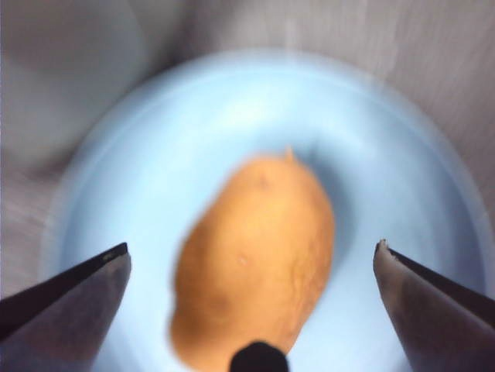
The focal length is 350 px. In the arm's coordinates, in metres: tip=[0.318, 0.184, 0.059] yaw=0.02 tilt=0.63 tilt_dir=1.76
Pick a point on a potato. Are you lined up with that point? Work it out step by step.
Potato: pixel (255, 264)
Where the gripper would land, going straight down: (253, 252)
Offset right in the image ~ 0.002 m
Offset up in the image ~ -0.005 m
Image right, in the arm's axes = (cos(yaw), sin(yaw)) = (cos(0.02), sin(0.02)) = (1.000, 0.020)
Image up, in the arm's axes = (-sin(yaw), cos(yaw)) = (-0.020, 1.000)
Move = offset right * image right + offset up * image up = 0.002 * (1.000, 0.020) + (-0.005) * (-0.020, 1.000) = (0.002, -0.005) m
Target = tip + move = (0.318, 0.184) + (0.002, -0.005) = (0.320, 0.179) m
Distance to move = sqrt(0.002**2 + (-0.005)**2) = 0.005 m
Lined up (within 0.02 m)? 0.005 < 0.02, so yes
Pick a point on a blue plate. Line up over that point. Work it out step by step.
Blue plate: pixel (387, 139)
Where the gripper would land, going straight down: (253, 252)
Offset right in the image ~ 0.063 m
Offset up in the image ~ 0.057 m
Image right, in the arm's axes = (cos(yaw), sin(yaw)) = (cos(0.02), sin(0.02)) = (1.000, 0.020)
Image up, in the arm's axes = (-sin(yaw), cos(yaw)) = (-0.020, 1.000)
Move = offset right * image right + offset up * image up = 0.063 * (1.000, 0.020) + 0.057 * (-0.020, 1.000) = (0.062, 0.058) m
Target = tip + move = (0.318, 0.184) + (0.062, 0.058) = (0.380, 0.242) m
Distance to move = sqrt(0.062**2 + 0.058**2) = 0.085 m
Already lined up (within 0.02 m)? 0.085 >= 0.02, so no
